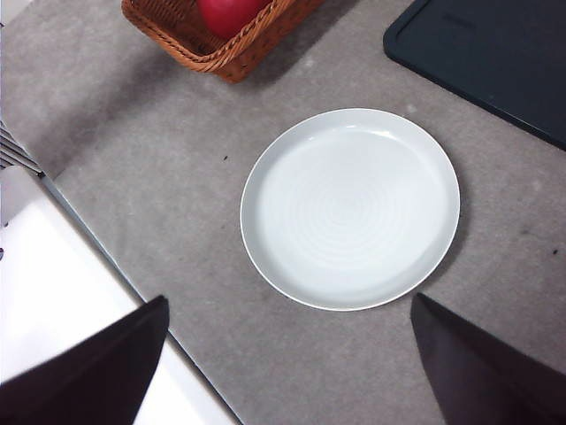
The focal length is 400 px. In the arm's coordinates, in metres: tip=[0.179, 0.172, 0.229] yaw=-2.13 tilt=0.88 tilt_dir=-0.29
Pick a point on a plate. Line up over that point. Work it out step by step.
Plate: at (350, 205)
Where the gripper would land: (374, 371)
Offset right in the picture ≈ -0.007 m
Offset up in the picture ≈ 0.134 m
Picture right, in the arm's axes = (cos(yaw), sin(yaw)) = (cos(-2.13), sin(-2.13)) = (-0.531, -0.848)
Picture up, in the arm's axes = (-sin(yaw), cos(yaw)) = (0.848, -0.531)
Move = offset right * picture right + offset up * picture up = -0.007 * (-0.531, -0.848) + 0.134 * (0.848, -0.531) = (0.117, -0.065) m
Target = tip + move = (0.179, 0.172) + (0.117, -0.065) = (0.296, 0.107) m
Distance to move = sqrt(0.117^2 + (-0.065)^2) = 0.134 m
Lined up to begin with (within 0.02 m)? 0.134 >= 0.02, so no
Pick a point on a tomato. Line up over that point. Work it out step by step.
Tomato: at (225, 17)
Where the gripper would land: (374, 371)
Offset right in the picture ≈ -0.121 m
Offset up in the picture ≈ 0.349 m
Picture right, in the arm's axes = (cos(yaw), sin(yaw)) = (cos(-2.13), sin(-2.13)) = (-0.531, -0.848)
Picture up, in the arm's axes = (-sin(yaw), cos(yaw)) = (0.848, -0.531)
Move = offset right * picture right + offset up * picture up = -0.121 * (-0.531, -0.848) + 0.349 * (0.848, -0.531) = (0.360, -0.083) m
Target = tip + move = (0.179, 0.172) + (0.360, -0.083) = (0.539, 0.089) m
Distance to move = sqrt(0.360^2 + (-0.083)^2) = 0.369 m
Lined up to begin with (within 0.02 m)? 0.369 >= 0.02, so no
